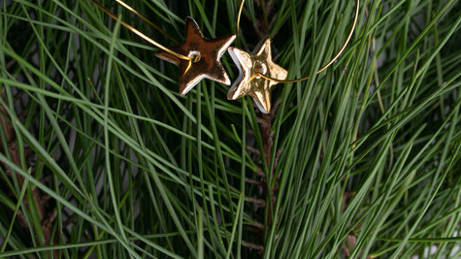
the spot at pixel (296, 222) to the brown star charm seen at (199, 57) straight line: 4.3 cm
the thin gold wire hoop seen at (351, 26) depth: 18.3 cm
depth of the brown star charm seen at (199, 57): 17.7 cm
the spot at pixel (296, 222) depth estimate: 17.5 cm
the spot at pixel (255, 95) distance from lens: 18.1 cm
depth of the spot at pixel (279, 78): 18.6 cm
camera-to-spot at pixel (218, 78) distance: 17.9 cm
